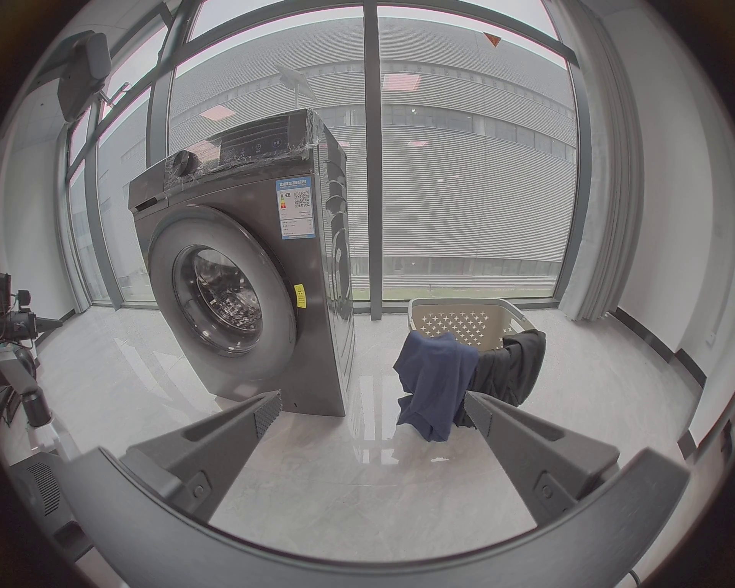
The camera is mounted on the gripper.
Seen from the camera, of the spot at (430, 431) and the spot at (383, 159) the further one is the spot at (383, 159).
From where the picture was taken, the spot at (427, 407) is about 0.45 meters away.
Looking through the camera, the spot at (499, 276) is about 1.22 meters away.
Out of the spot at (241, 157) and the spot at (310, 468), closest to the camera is the spot at (241, 157).
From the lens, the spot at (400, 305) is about 1.24 meters away.
